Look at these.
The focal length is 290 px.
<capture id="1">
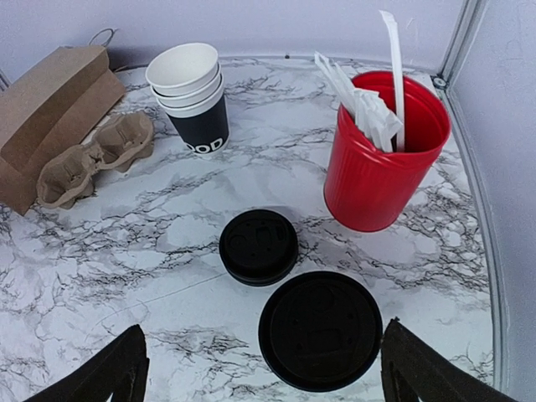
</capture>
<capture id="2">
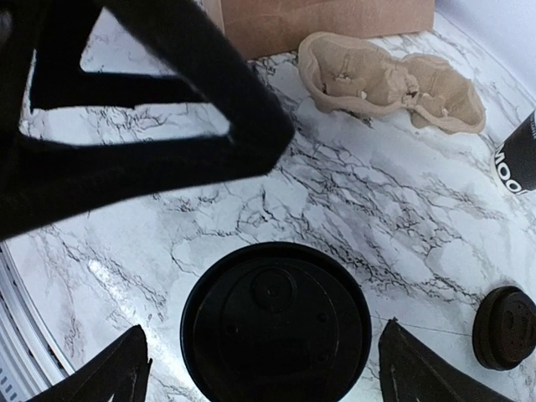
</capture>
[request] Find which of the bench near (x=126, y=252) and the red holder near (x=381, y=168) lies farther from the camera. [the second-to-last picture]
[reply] The bench.
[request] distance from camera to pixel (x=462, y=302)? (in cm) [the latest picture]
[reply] 22.3 centimetres.
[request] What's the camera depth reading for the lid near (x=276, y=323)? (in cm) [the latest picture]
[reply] 11.3 centimetres.
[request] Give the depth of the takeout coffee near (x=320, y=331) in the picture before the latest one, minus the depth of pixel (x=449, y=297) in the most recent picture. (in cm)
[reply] -5.1 centimetres.
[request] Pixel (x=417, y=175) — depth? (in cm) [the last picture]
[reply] 26.4 centimetres.
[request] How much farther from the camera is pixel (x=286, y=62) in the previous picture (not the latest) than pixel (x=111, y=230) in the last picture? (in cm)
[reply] 26.0 centimetres.
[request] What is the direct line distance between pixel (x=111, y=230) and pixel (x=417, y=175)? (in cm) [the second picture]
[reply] 30.3 centimetres.
